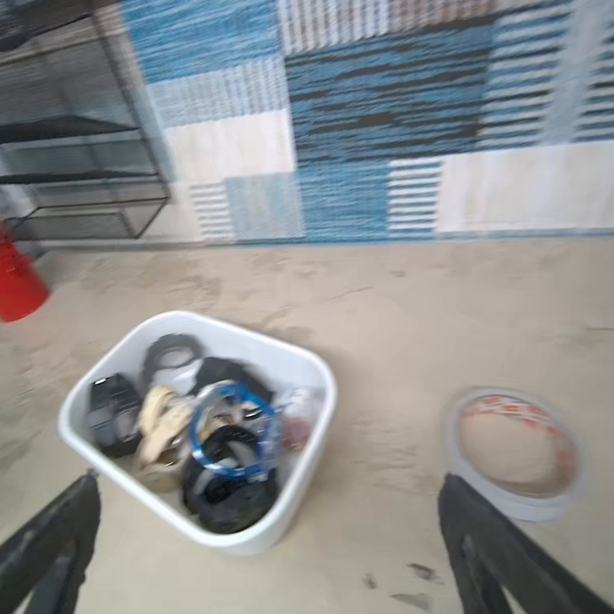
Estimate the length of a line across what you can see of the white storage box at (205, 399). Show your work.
Actual size: about 17.4 cm
Endpoints: (155, 513), (238, 326)
Apparent size = sqrt((238 - 155)^2 + (513 - 326)^2) = 205 px
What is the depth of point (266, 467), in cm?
27.1
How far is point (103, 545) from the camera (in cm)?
30.2
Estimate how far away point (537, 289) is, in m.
0.417
